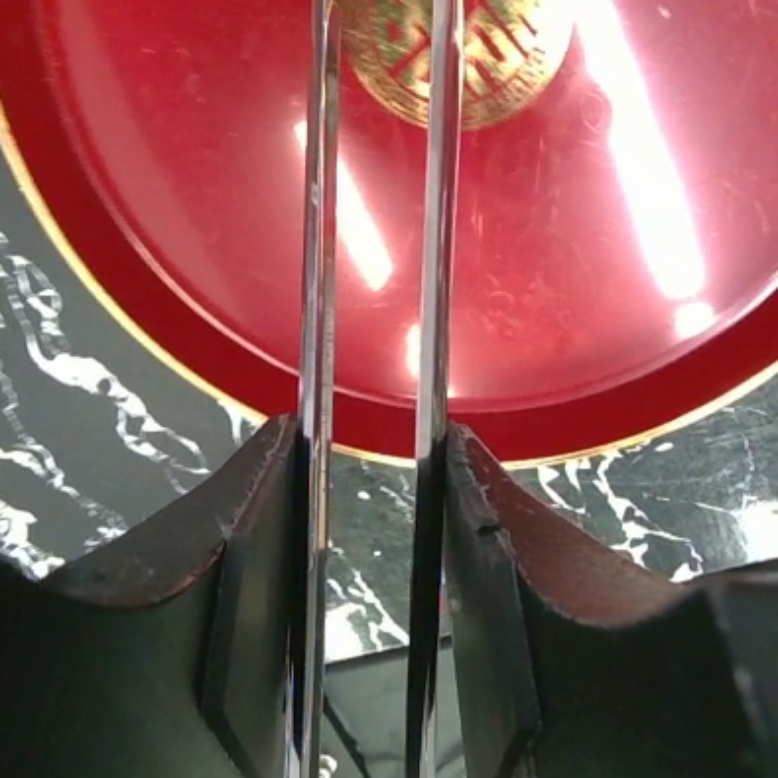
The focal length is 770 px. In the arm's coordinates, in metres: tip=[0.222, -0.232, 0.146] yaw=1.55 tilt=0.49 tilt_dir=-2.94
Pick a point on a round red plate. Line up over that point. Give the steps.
Round red plate: pixel (737, 60)
Spot straight below the gripper: (423, 255)
Gap right in the image: about 0.095 m
Gap up in the image: about 0.067 m
Image right, in the arm's axes = (cos(yaw), sin(yaw)) = (cos(1.55), sin(1.55)) = (0.021, 1.000)
Image up, in the arm's axes = (-sin(yaw), cos(yaw)) = (-1.000, 0.021)
Move = gap right * image right + gap up * image up = 0.095 * (0.021, 1.000) + 0.067 * (-1.000, 0.021) = (-0.065, 0.096) m
New position = tip + move = (0.222, -0.232) + (-0.065, 0.096) = (0.157, -0.136) m
Length of the move = sqrt((-0.065)^2 + 0.096^2) = 0.116 m
Lined up already (within 0.02 m)? 0.116 >= 0.02, so no
